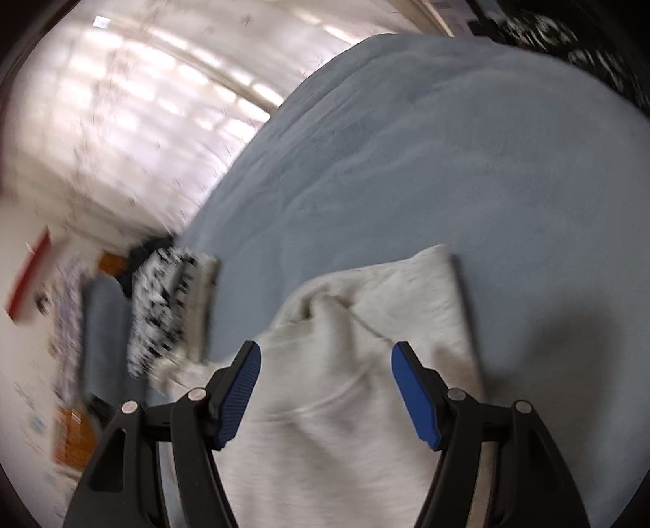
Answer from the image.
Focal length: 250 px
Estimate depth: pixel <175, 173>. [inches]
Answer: 41.4in.
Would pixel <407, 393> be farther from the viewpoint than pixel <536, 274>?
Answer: No.
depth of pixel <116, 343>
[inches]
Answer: 29.9in.
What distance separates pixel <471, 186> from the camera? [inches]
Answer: 7.1in.
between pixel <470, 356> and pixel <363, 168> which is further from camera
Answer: Pixel <363, 168>.
